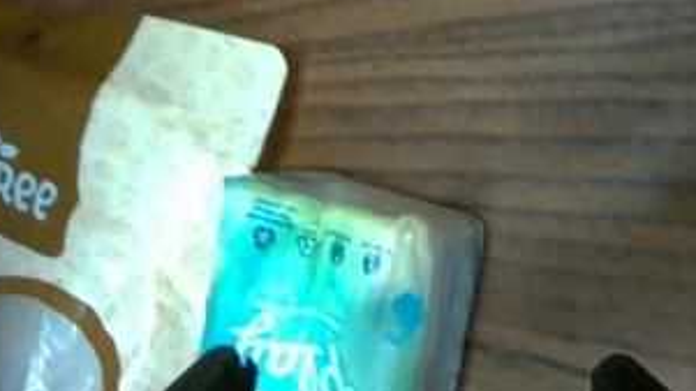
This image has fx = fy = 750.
Q1. Using depth, how far is the point at <338, 79> from the point at <579, 144>? I need it in cm.
A1. 5.8 centimeters

Q2. Less than 8 centimeters between the lens and the point at <299, 274>?
A2. no

Q3. How far is the point at <579, 144> from me, looking through this camera? I need it in cm.
A3. 14.7 centimeters

Q4. depth from camera for the point at <31, 190>
I need it in cm.
A4. 19.8 centimeters

Q5. Please compute the straight-line distance between the point at <509, 306> and the point at <299, 274>. I need it in cm.
A5. 4.4 centimeters

Q6. Could you estimate how far the point at <509, 306> is from the camera? I need it in cm.
A6. 15.7 centimeters

